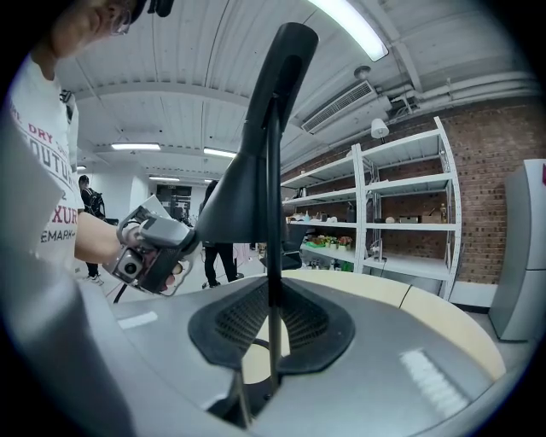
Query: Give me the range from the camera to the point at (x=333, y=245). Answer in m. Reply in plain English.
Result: Roughly 1.89 meters from the viewpoint.
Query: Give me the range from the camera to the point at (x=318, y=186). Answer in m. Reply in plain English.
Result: Roughly 2.73 meters from the viewpoint.
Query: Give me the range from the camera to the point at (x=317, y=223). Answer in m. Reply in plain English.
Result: Roughly 1.93 meters from the viewpoint.
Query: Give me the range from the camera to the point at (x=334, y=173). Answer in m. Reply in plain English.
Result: Roughly 2.04 meters from the viewpoint.
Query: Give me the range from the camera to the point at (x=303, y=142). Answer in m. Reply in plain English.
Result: Roughly 2.75 meters from the viewpoint.
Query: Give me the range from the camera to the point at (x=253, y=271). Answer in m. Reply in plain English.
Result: Roughly 2.62 meters from the viewpoint.
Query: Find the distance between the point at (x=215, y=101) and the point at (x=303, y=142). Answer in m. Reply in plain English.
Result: 2.04 meters or so.
